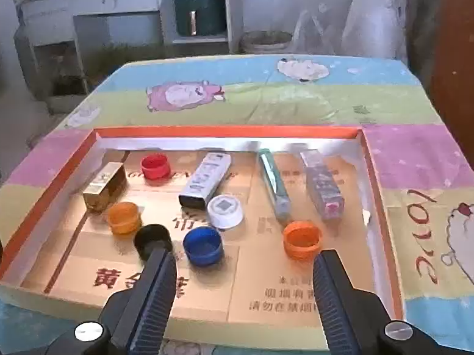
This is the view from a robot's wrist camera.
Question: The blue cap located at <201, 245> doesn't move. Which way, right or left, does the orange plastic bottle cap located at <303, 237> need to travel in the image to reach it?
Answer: left

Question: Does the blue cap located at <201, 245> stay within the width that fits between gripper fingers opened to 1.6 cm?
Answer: no

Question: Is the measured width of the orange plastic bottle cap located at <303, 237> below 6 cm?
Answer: yes

